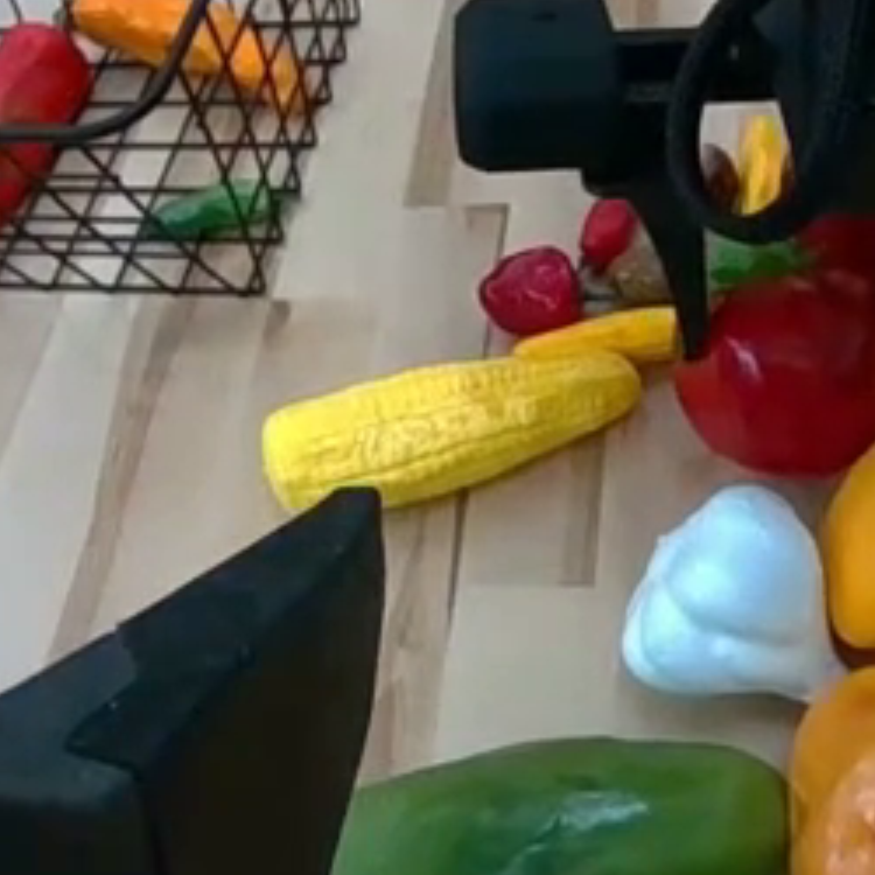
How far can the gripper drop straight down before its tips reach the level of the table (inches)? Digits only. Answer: 8.9
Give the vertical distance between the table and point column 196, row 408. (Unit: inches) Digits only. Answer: 0.0
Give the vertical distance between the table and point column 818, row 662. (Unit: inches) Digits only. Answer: 1.1
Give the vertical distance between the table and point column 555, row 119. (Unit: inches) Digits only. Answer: 5.6
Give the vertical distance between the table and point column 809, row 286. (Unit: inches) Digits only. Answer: 2.5
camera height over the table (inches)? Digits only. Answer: 12.9
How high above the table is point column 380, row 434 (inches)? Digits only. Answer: 1.3
